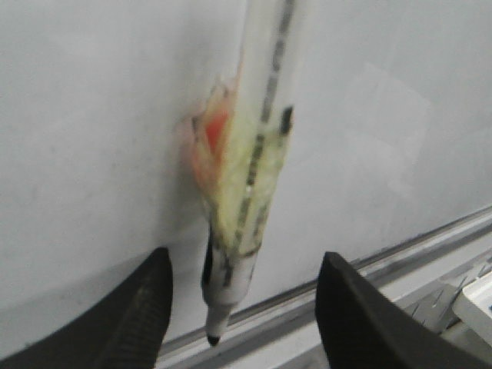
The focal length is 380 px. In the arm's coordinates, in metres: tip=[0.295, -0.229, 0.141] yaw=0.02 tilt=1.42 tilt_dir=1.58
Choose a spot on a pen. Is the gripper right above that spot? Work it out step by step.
Pen: at (257, 154)
Where the gripper would land: (245, 276)
Error right in the picture ≈ -0.004 m
Error up in the picture ≈ -0.007 m, ignoring height (the point only appears above the landing spot because of the viewpoint)
Picture right, in the arm's axes = (cos(yaw), sin(yaw)) = (cos(0.02), sin(0.02)) = (1.000, 0.020)
Picture up, in the arm's axes = (-sin(yaw), cos(yaw)) = (-0.020, 1.000)
Move = error right × picture right + error up × picture up = -0.004 × (1.000, 0.020) + (-0.007) × (-0.020, 1.000) = (-0.004, -0.007) m
Target = tip + move = (0.295, -0.229) + (-0.004, -0.007) = (0.291, -0.236) m
Length of the move = √((-0.004)² + (-0.007)²) = 0.008 m
Lined up (within 0.02 m)? 0.008 < 0.02, so yes
